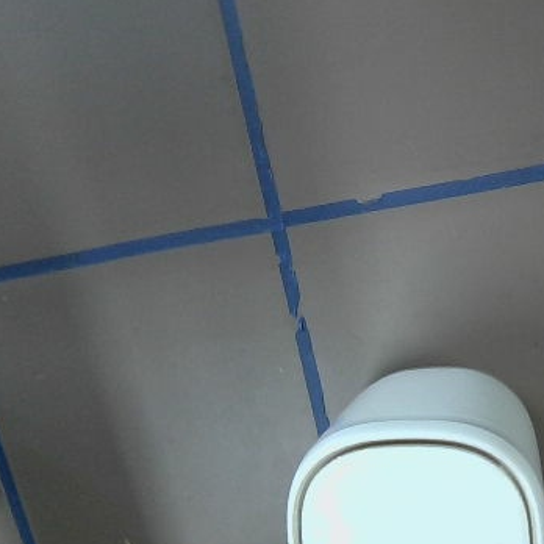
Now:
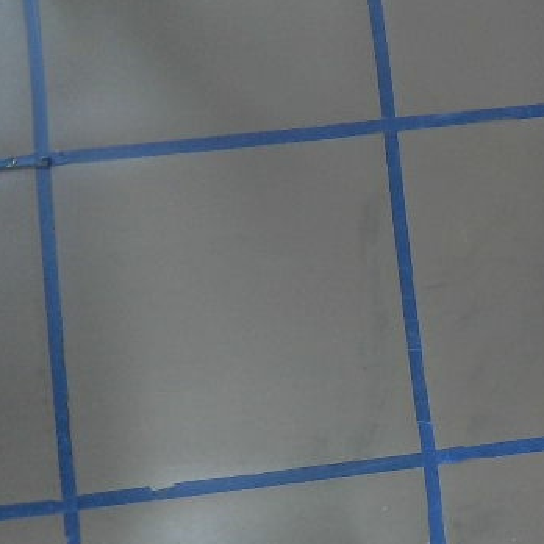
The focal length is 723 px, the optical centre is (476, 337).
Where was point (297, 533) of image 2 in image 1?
[516, 242]
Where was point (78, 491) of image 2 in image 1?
[283, 207]
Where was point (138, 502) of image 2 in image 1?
[346, 216]
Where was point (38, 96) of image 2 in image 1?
out of view
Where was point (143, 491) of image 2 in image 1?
[350, 204]
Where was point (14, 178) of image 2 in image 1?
out of view
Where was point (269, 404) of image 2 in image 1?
[476, 97]
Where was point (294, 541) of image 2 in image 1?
[513, 250]
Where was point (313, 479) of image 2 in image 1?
[530, 181]
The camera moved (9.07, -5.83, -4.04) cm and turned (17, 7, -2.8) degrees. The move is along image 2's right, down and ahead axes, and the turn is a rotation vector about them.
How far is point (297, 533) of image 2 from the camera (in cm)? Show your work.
Same point in image 1: (516, 242)
Lens distortion: small
With the camera's turn undone = (516, 242) rotated by (-17, -7, 2.8) degrees = (426, 458)
Disparity in x = 426 - 297 = 129 px
Pixels from centre = 426 - 476 = -50 px
Depth = (focal length × move right - pixels from centre × move ahead) / disparity = (723 × 9.07 - (-50) × (-4.04)) / 129 = (6557.61 - 202) / 129 = 6355.61 / 129 = 49.3 cm
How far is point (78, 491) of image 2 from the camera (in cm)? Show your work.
Same point in image 1: (283, 207)
Lens distortion: small
With the camera's turn undone = (283, 207) rotated by (-17, -7, 2.8) degrees = (188, 411)
Disparity in x = 188 - 78 = 110 px
Pixels from centre = 188 - 476 = -288 px
Depth = (focal length × move right - pixels from centre × move ahead) / disparity = (723 × 9.07 - (-288) × (-4.04)) / 110 = (6557.61 - 1163.52) / 110 = 5394.09 / 110 = 49.0 cm
